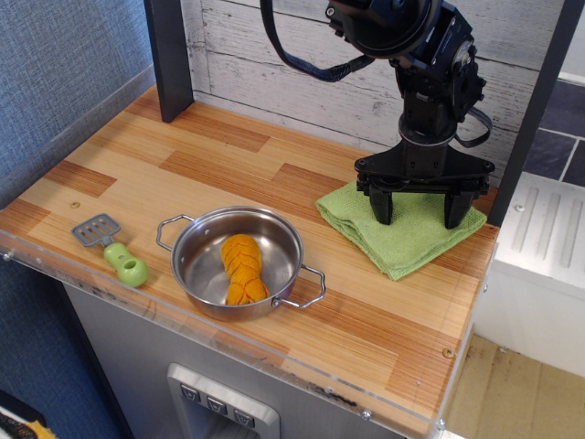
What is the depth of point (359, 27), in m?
0.277
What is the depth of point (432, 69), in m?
0.306
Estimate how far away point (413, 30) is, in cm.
26.3
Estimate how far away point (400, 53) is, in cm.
27.2
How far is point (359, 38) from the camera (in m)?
0.277
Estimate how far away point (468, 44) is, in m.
0.327
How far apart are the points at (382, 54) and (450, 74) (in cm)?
6.9
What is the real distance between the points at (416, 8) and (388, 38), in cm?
1.8
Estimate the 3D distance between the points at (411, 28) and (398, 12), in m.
0.014
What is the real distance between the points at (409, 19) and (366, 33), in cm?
2.2
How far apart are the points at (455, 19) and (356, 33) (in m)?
0.065
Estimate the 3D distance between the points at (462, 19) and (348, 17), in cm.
8.0
